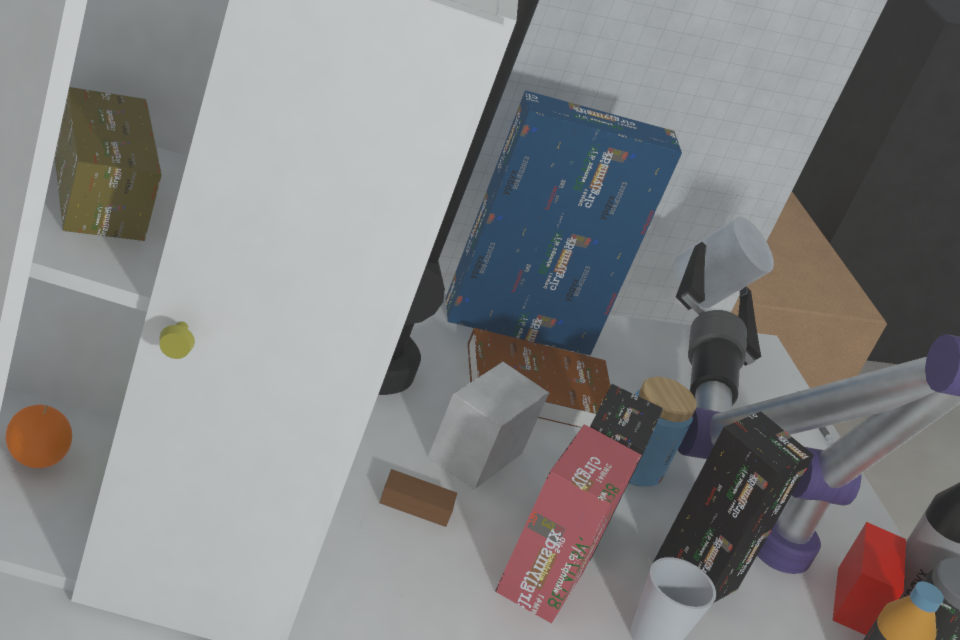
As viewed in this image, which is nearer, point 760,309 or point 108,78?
point 108,78

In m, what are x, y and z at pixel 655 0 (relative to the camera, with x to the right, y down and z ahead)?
(0.220, -0.400, 2.037)

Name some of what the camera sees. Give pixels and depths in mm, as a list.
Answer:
- box (106,165): 1292 mm
- cup (672,600): 1590 mm

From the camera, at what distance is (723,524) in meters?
1.677

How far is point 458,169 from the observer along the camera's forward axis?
120.7 centimetres

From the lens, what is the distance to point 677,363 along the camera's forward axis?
2110 mm

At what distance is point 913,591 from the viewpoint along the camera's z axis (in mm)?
1632

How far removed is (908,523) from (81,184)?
8.195ft

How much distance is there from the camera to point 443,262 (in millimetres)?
2207

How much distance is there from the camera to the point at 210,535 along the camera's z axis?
4.571 ft

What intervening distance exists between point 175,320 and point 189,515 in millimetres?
198

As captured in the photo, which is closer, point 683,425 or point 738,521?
point 738,521

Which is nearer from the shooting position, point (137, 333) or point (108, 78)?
point (108, 78)

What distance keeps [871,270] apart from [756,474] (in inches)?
87.06

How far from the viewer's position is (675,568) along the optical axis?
1.648 meters

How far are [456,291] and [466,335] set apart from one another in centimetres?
5.6

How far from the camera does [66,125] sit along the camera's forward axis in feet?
4.456

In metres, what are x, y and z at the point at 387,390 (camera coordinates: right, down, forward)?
(-0.105, 0.080, 1.840)
